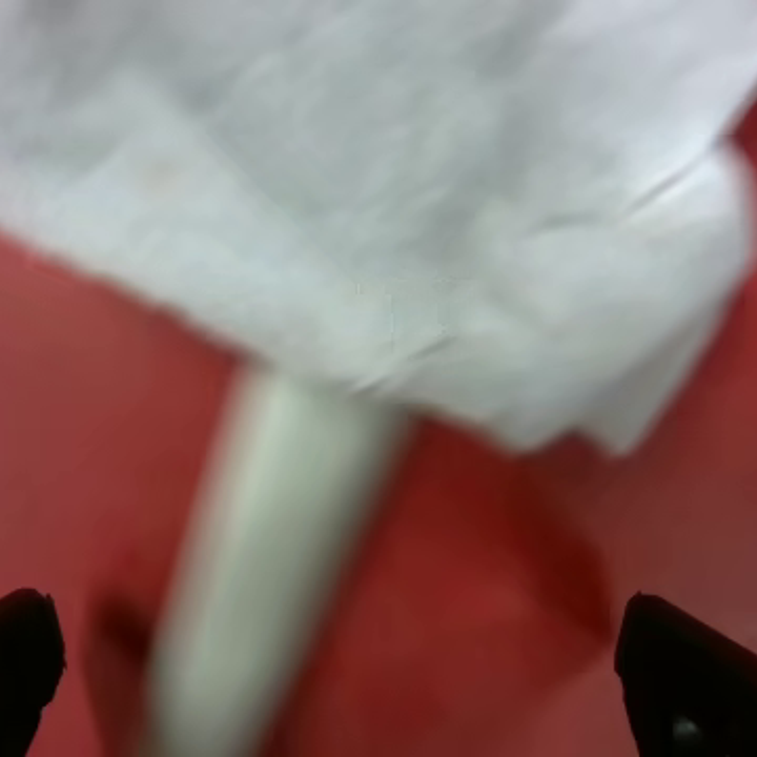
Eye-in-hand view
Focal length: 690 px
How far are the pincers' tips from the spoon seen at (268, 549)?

15 millimetres

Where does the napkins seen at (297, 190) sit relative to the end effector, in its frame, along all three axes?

Left: 3 millimetres; up: 60 millimetres; back: 1 millimetre

